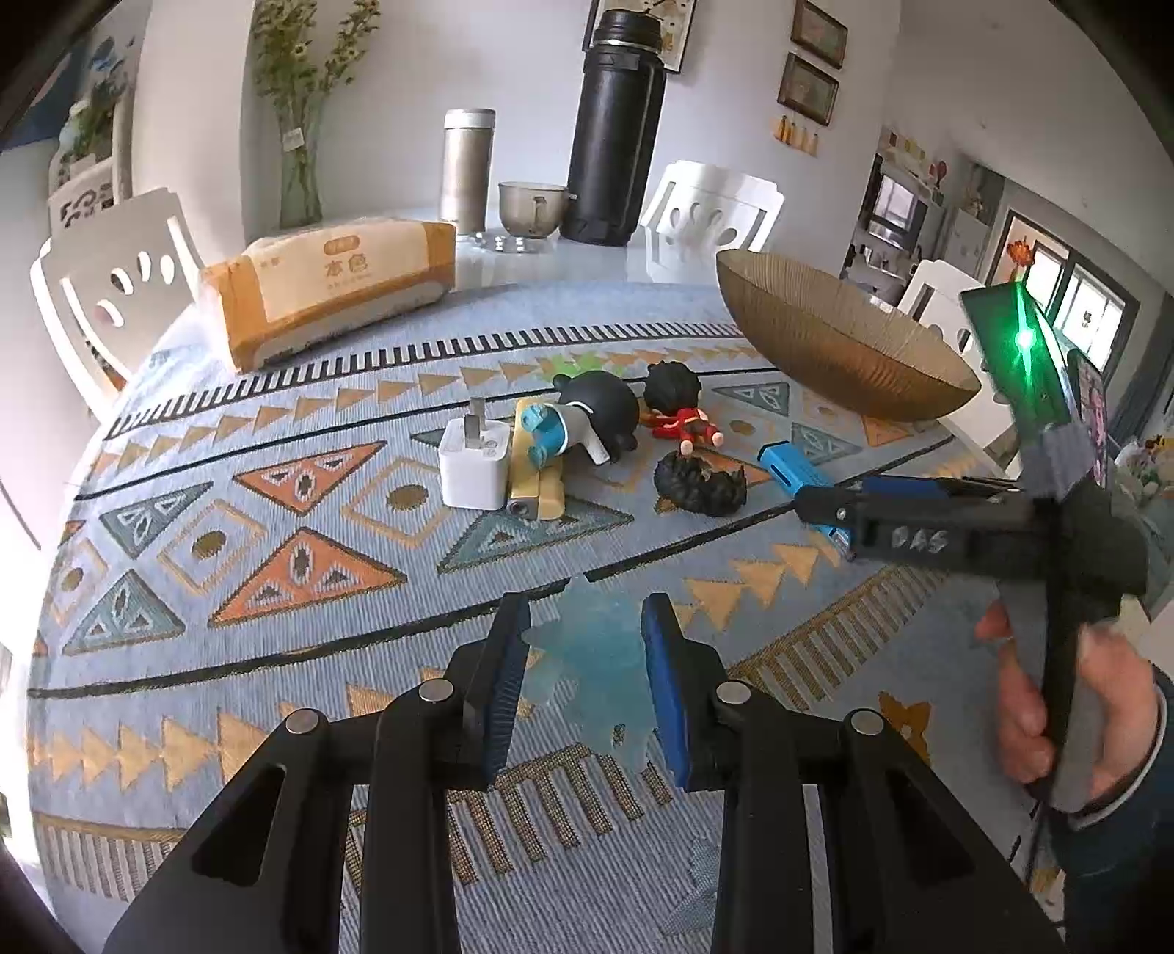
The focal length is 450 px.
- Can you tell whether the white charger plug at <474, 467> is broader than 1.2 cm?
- yes
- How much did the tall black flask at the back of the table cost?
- The photo can't show its price.
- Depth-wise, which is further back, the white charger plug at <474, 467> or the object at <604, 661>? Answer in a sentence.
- The white charger plug is further away.
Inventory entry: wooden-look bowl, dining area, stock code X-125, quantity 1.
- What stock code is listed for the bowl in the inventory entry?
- The stock code listed for the bowl is X-125.
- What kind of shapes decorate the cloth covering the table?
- The cloth is decorated with triangles, diamonds and striped bands.
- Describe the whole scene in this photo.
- A table in a home is covered with a colourful cloth and holds several small items, including toys and a white plug, with a large bowl and a tissue pack nearby. Two black gripper arms reach in from the bottom, and a hand holds another device on the right. White chairs, a vase of flowers and framed pictures are in the background.
